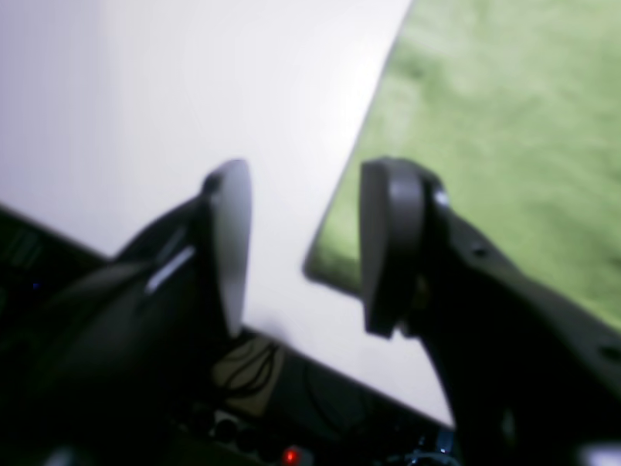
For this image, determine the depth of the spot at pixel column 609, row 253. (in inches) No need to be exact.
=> That's 6 in.
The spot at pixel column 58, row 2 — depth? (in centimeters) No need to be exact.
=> It's about 19 cm away.
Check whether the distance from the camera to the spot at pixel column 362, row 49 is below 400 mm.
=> Yes.
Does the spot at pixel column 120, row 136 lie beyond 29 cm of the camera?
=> No.
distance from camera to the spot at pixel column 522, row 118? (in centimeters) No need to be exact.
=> Looks like 18 cm.
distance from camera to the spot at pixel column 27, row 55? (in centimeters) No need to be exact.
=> It's 18 cm away.
